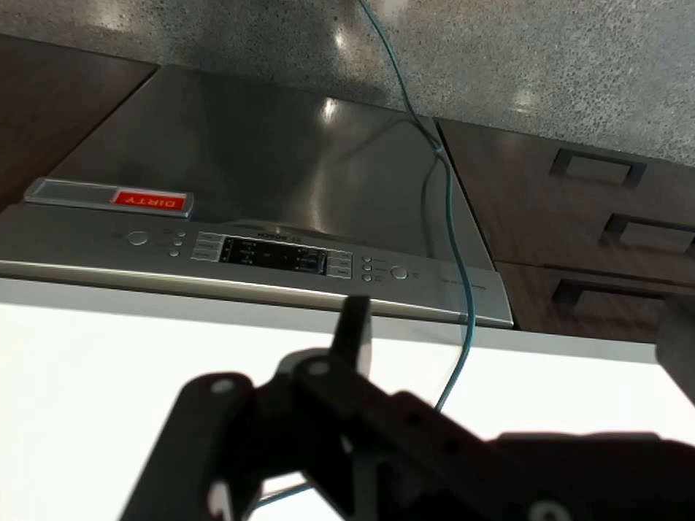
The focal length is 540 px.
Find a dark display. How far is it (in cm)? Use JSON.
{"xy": [248, 252], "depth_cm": 61.9}
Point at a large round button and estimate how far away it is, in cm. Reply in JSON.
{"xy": [137, 238], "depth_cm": 59.5}
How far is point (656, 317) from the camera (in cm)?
75.5
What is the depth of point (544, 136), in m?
1.386
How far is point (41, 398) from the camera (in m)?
0.573
